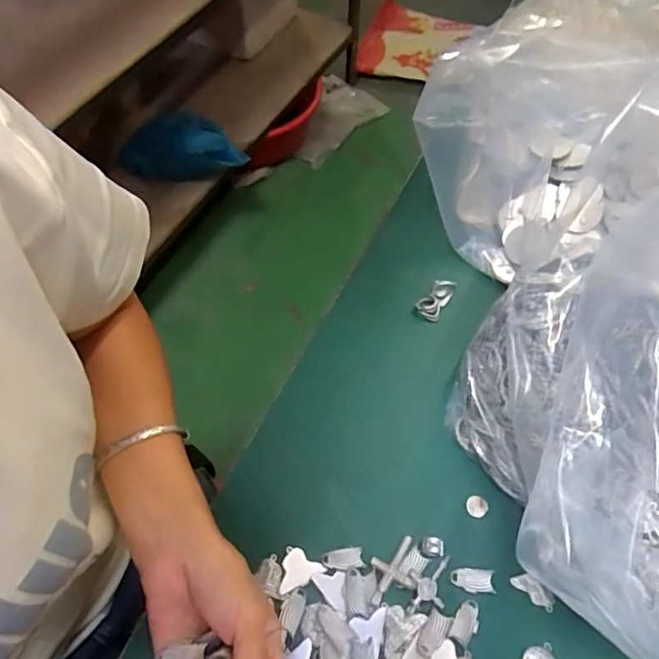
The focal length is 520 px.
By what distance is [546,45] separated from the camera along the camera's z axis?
47.8 centimetres

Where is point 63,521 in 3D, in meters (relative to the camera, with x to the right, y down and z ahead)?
(-0.127, 0.091, 0.247)

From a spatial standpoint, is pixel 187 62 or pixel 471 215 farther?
pixel 187 62

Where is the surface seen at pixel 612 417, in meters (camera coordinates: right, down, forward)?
(0.184, 0.057, 0.348)

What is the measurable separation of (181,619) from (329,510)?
0.424 feet

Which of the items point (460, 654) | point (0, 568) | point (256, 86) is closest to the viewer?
point (0, 568)

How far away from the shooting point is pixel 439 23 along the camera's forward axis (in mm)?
1752

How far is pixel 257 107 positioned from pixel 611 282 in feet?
4.249

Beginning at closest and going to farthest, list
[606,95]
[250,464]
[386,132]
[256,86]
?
[250,464], [606,95], [256,86], [386,132]

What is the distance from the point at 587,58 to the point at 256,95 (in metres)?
1.127

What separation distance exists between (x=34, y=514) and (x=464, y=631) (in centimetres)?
28.5

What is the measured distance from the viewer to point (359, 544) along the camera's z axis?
0.385 metres

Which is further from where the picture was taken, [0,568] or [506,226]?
[506,226]

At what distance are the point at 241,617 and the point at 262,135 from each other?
4.407ft

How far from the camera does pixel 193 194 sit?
1237 millimetres

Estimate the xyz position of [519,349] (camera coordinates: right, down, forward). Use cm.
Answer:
(13.3, 1.4, 37.2)

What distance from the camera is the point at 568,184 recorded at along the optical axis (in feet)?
1.609

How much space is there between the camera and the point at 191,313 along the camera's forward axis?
1328 mm

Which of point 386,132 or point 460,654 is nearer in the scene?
point 460,654

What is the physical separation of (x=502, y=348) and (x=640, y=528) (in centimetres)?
13.9

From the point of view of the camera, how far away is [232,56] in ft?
4.864

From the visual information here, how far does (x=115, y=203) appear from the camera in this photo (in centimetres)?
31.5

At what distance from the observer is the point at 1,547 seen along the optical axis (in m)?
0.222
